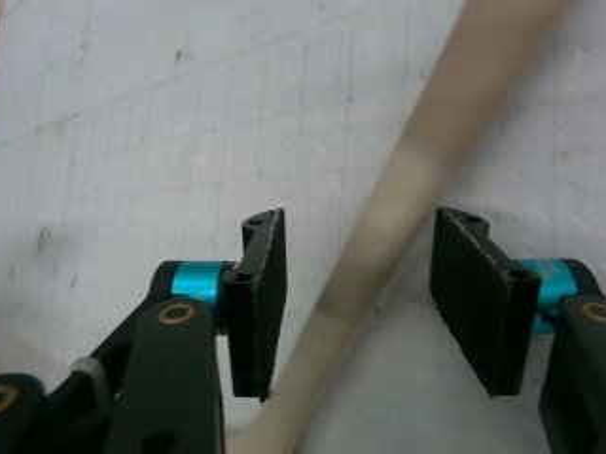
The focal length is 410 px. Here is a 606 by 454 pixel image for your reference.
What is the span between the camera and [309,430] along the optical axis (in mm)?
126

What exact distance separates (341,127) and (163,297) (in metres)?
0.08

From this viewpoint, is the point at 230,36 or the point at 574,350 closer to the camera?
the point at 574,350

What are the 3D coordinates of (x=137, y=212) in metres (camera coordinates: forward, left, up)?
(0.202, 0.080, 0.007)

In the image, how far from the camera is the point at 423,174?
4.44 inches

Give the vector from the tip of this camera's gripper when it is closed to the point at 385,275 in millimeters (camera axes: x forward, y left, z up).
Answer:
(4, -10, -7)

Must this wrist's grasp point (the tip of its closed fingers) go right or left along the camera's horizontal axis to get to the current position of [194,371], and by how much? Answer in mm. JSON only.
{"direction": "left", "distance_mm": 28}

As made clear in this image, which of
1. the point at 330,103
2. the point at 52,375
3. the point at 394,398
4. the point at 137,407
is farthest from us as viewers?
the point at 52,375

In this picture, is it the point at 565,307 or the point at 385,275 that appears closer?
the point at 565,307

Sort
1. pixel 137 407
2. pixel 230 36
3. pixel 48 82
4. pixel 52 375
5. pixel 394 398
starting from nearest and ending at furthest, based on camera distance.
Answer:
pixel 137 407
pixel 394 398
pixel 230 36
pixel 52 375
pixel 48 82

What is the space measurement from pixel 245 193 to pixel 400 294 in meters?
0.07

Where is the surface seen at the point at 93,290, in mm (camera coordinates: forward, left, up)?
(219, 109, -33)

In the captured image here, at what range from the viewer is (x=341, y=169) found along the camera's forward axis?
0.13 metres

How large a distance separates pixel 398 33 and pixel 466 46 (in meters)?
0.02

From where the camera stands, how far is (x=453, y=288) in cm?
8.2

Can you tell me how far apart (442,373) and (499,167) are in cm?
5.4

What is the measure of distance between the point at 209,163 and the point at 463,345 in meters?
0.13

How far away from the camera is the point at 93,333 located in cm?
21.3

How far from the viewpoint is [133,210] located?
20.4 centimetres

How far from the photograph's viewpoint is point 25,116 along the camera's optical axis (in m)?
0.32

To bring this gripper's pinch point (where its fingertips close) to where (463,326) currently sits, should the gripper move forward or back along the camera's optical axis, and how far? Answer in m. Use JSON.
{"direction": "back", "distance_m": 0.033}

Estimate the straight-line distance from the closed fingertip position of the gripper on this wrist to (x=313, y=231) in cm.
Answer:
2.5

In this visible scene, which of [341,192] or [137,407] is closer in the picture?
[137,407]

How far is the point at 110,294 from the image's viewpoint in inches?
8.19

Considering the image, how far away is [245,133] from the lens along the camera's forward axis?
0.16 m

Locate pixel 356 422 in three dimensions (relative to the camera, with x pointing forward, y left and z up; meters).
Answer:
(0.116, -0.015, -0.056)

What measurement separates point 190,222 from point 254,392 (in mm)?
110
